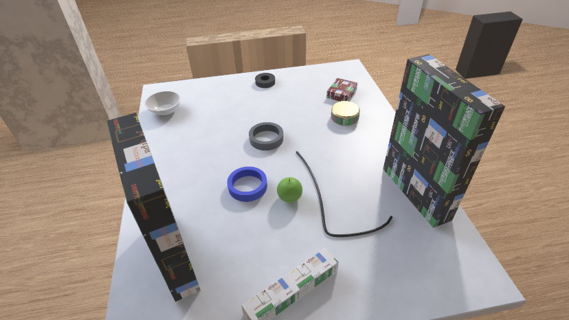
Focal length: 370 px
What's the depth to the bowl seen at (163, 102) in centimeters?
I'd estimate 120.2 cm.
Estimate the distance from the camera to the box seen at (341, 90). Report lengths in centimeters.
Depth: 119.5 cm.
Is pixel (449, 198) nearer the camera than pixel (504, 152) is? Answer yes or no.
Yes.
What is the depth value of pixel (162, 126) in centimeters?
About 112.7 cm from the camera.
What's the camera depth reading for pixel (267, 123) in centimeters?
The camera is 108.2 cm from pixel (267, 123).
please estimate depth for pixel (327, 255)
Report lengths in centimeters.
Pixel (327, 255) sits about 74.4 cm away.
Can you see whether pixel (170, 280) or pixel (273, 132) is farther from the camera?
Pixel (273, 132) is more distant.
